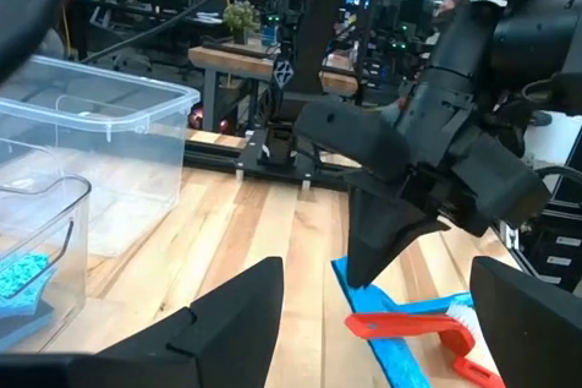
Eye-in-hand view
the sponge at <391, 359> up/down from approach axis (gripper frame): 18.3 cm down
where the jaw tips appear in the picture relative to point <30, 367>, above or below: above
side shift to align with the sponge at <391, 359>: 3.1 cm to the right
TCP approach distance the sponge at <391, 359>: 17.9 cm
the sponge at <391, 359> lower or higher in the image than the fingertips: lower
